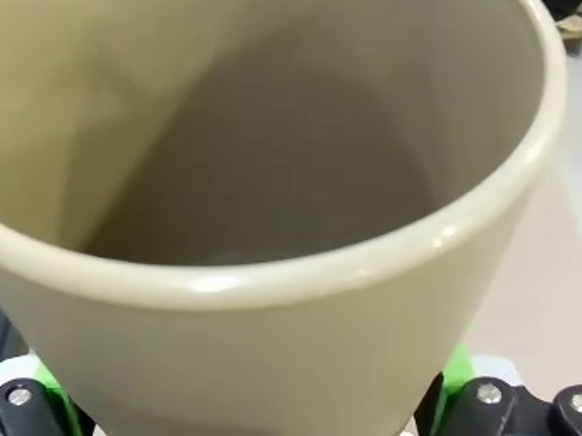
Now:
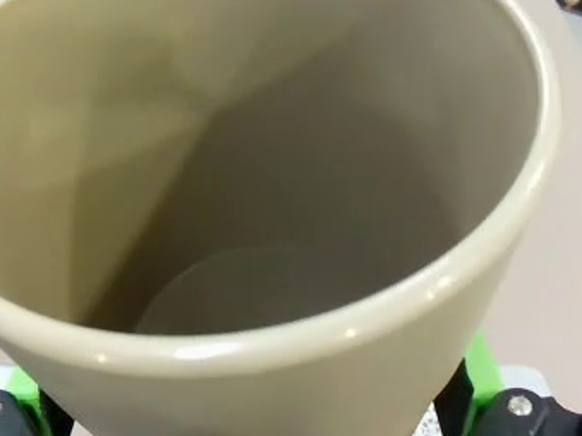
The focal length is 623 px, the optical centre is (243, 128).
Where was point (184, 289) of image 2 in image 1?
hidden
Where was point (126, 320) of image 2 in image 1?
hidden
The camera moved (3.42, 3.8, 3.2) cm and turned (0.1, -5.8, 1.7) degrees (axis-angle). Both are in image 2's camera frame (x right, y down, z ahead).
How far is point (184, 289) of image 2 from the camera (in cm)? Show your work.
In image 1: hidden, so can't triangulate
Depth ≈ 15.5 cm
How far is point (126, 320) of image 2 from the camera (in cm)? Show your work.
In image 1: hidden, so can't triangulate
Depth ≈ 14.6 cm
